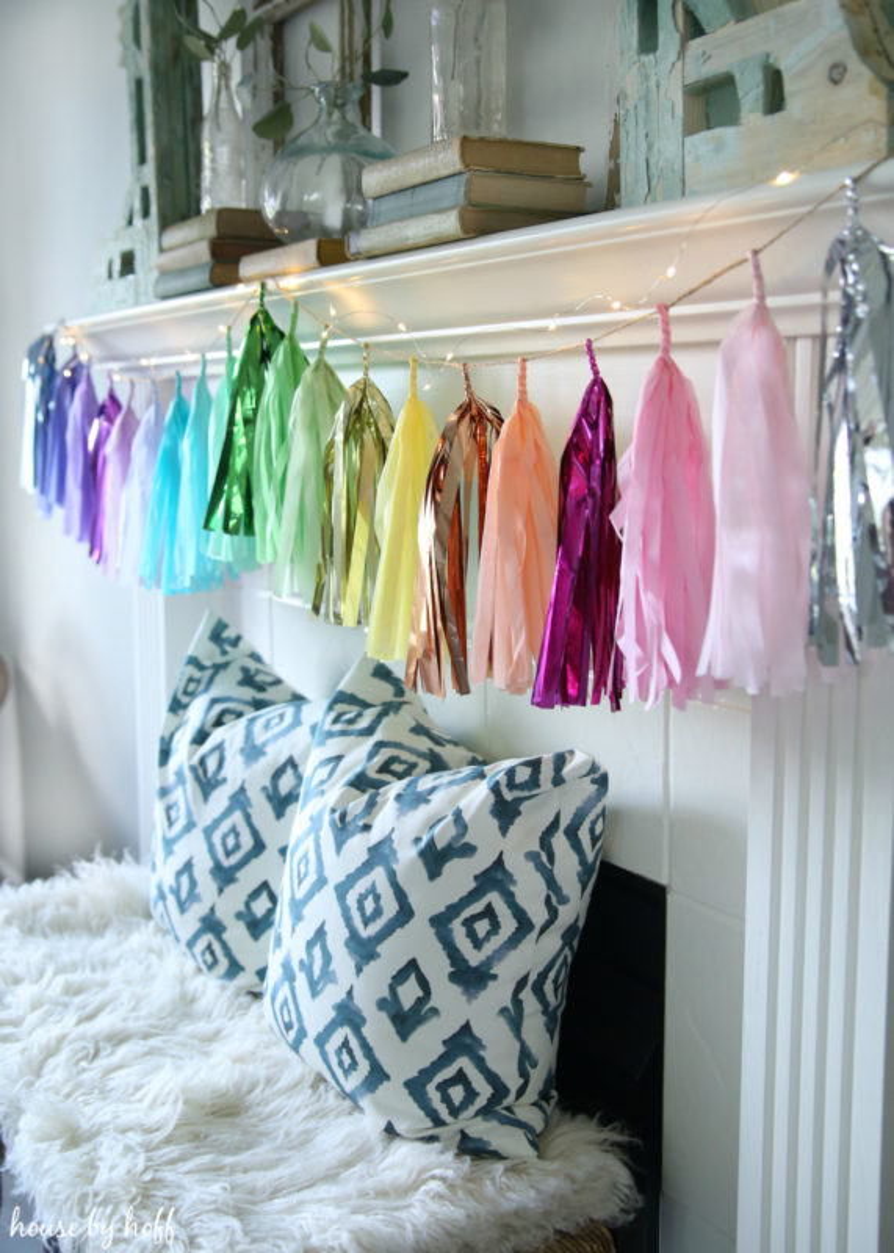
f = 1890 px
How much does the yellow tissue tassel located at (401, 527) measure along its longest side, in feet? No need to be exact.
Roughly 1 ft.
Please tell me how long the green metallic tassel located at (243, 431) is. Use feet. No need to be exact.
Maybe 1 ft.
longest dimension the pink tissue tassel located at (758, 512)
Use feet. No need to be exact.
I'd guess 1 ft.
